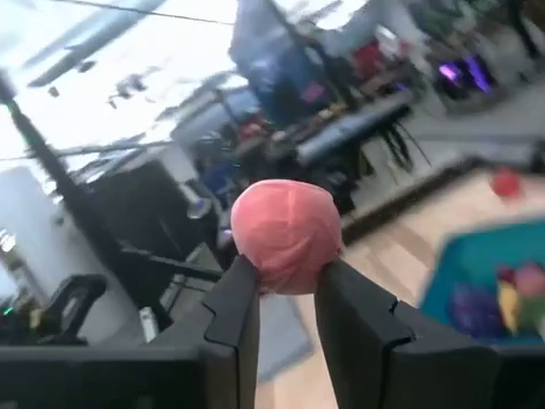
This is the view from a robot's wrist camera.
The ball: how wide?
a: 1.8 centimeters b: 4.9 centimeters c: 3.0 centimeters
c
Between the tupperware and the ball, which is further from where the shot was taken?
a: the tupperware b: the ball
a
